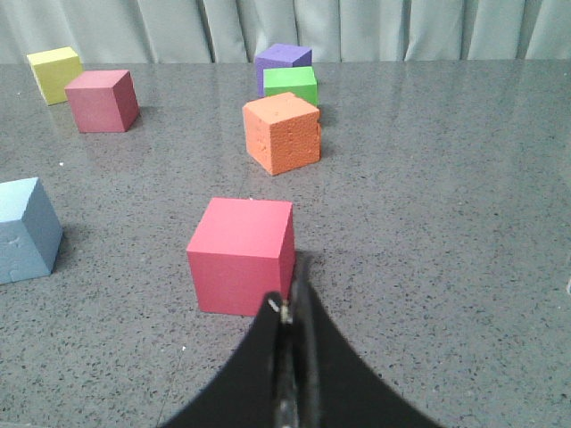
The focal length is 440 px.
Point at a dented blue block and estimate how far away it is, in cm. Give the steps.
Location: (28, 227)
Endpoints: (31, 177), (31, 278)
Size in pixels = 278 − 177 = 101 px
Actual size ≈ 8.2 cm
Distance = focal length × actual size ÷ size in pixels = 440 × 8.2 ÷ 101 = 35.7 cm
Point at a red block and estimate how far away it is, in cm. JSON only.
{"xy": [242, 254], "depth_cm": 27.9}
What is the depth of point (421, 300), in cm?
31.8
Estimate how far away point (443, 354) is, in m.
0.28
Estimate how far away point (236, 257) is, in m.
0.28
